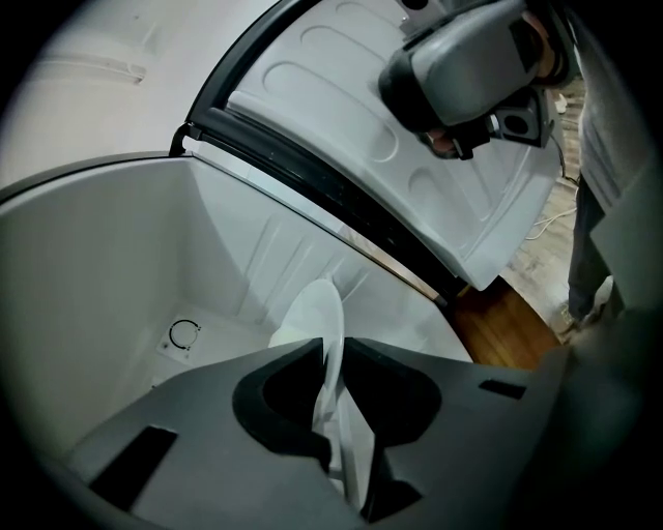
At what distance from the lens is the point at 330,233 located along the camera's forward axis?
17.6 cm

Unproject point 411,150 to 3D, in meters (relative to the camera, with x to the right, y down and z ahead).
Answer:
(0.086, -0.122, 0.135)

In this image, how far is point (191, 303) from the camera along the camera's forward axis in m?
0.193

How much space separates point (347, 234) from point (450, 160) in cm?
16.0

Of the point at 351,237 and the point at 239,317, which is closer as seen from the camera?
the point at 351,237

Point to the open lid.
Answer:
(352, 93)

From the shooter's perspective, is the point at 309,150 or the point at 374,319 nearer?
the point at 309,150

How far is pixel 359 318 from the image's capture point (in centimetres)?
25.4

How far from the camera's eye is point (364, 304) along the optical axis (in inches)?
9.38

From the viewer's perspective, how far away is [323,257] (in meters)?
0.188

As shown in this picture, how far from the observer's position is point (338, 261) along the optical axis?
193 millimetres

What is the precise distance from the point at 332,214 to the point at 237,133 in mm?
122

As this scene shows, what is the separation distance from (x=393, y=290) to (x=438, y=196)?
149 mm

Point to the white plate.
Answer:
[310,310]

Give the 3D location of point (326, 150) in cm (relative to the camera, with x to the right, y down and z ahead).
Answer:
(-0.4, -10.1, 12.0)

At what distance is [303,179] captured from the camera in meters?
0.136

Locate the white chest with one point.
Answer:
(93, 278)

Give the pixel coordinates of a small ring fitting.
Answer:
(184, 336)

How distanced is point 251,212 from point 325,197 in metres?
0.081

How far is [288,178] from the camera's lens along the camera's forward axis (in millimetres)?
135

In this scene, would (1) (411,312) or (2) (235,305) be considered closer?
(2) (235,305)
